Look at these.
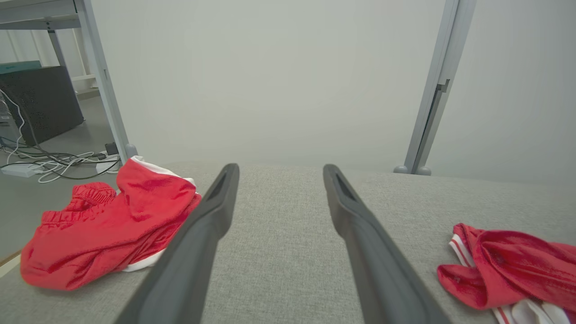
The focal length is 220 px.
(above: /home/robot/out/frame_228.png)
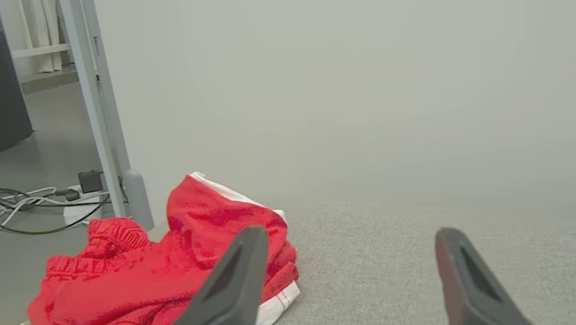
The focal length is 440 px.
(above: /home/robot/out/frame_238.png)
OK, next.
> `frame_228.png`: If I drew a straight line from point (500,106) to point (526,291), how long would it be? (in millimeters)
608 millimetres.
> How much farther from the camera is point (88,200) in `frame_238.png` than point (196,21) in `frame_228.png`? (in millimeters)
832 millimetres.
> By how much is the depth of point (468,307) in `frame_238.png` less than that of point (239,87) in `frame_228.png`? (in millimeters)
592 millimetres.
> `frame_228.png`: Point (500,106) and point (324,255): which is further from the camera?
Point (500,106).
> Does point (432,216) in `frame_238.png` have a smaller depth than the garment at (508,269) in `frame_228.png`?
No.
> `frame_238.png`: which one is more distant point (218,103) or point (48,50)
Point (48,50).
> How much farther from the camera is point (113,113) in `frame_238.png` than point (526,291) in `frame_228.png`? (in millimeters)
815 millimetres.
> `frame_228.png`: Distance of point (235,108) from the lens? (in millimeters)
695 millimetres.
